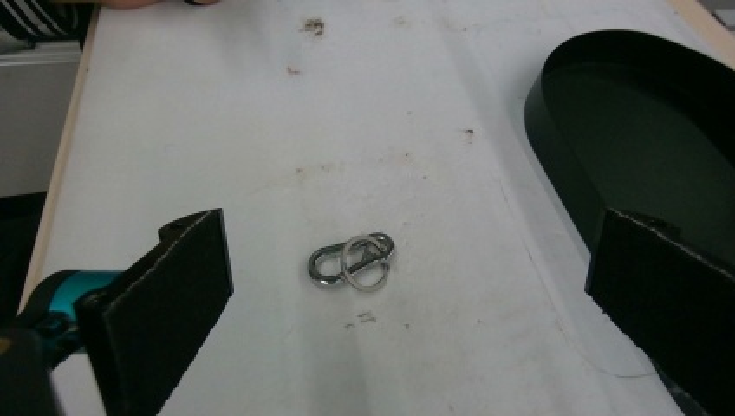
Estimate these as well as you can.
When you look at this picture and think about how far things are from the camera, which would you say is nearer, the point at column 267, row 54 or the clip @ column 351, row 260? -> the clip @ column 351, row 260
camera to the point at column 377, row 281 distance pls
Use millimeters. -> 203 mm
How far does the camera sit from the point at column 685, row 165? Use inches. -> 10.0 in
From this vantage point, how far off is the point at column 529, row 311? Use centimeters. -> 20.0 cm
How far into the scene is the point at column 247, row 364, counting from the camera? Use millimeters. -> 180 mm
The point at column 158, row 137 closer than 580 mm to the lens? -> yes
